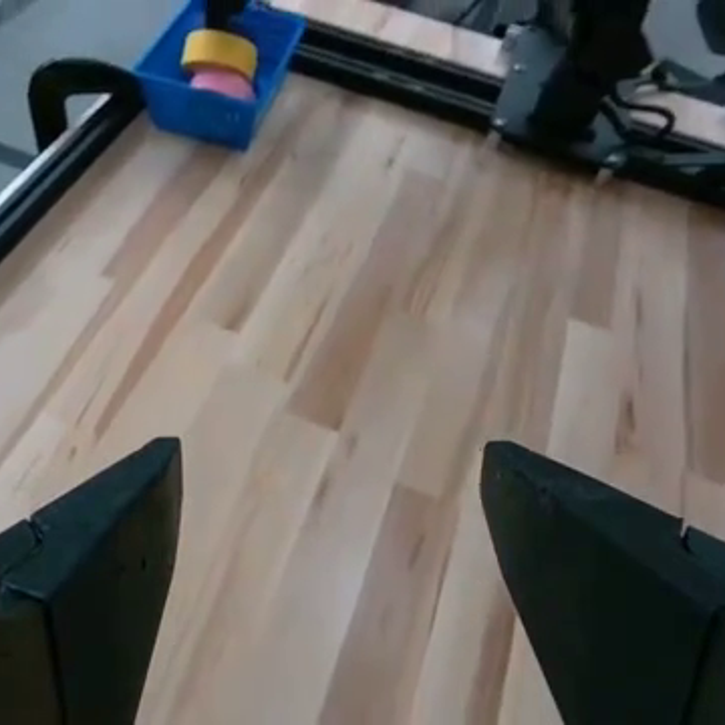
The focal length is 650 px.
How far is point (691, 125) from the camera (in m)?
0.67
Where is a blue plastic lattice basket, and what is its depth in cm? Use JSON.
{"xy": [220, 119], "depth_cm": 56.4}
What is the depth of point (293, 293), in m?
0.49
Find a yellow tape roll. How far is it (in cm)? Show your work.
Pixel: (216, 49)
Endpoints: (186, 48), (257, 59)
Apparent span = √((257 − 186)² + (59 − 48)²) = 72 px
True span ≈ 6.2 cm
Depth = focal length × true span / apparent span = 650 × 6.2 / 72 = 56.0 cm
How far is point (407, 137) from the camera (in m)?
0.62
